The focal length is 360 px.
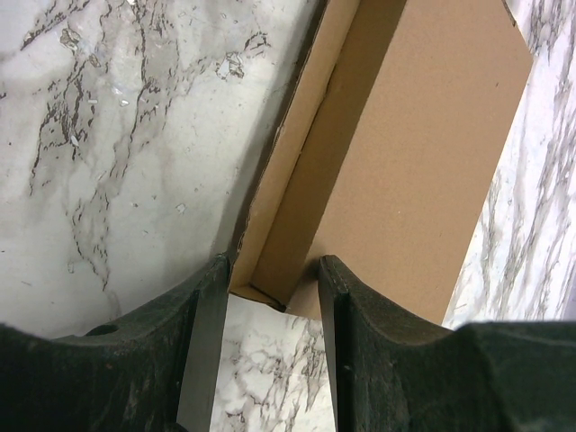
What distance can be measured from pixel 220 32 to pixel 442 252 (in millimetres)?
164

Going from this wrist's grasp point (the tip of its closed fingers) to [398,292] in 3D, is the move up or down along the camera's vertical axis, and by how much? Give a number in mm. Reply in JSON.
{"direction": "down", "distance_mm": 21}

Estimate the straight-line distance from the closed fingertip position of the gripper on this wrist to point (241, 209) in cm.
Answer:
2.9

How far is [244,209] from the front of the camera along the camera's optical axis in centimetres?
16.1

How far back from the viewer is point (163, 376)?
2.69 inches

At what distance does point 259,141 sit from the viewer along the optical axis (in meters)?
0.159

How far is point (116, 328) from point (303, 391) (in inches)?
6.41

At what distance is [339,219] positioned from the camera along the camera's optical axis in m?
0.151

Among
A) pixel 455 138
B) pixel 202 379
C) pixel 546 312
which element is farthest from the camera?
pixel 546 312

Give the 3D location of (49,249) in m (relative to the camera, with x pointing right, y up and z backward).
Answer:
(-0.081, -0.011, -0.119)

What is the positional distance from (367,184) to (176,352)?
0.360 ft

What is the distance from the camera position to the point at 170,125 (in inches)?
5.29

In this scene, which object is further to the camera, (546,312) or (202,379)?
(546,312)

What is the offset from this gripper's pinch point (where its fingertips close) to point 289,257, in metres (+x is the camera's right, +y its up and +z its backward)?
(0.007, 0.001, -0.001)

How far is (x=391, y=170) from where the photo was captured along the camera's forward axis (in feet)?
0.541

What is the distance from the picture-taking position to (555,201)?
0.408 metres

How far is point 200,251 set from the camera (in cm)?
15.2

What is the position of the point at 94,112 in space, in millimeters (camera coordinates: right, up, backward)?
(-66, 36, -119)

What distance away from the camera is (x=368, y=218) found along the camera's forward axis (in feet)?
0.532

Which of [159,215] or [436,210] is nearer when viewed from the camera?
[159,215]

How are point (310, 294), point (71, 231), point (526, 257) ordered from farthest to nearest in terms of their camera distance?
point (526, 257), point (310, 294), point (71, 231)

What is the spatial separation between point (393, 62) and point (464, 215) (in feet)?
0.358

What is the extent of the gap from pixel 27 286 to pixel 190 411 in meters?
0.075

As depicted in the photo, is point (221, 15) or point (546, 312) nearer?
point (221, 15)

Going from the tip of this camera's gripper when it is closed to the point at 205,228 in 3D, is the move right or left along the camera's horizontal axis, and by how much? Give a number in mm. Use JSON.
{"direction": "left", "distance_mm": 29}

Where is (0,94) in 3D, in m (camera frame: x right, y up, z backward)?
(-0.086, 0.036, -0.104)

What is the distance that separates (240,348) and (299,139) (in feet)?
0.345
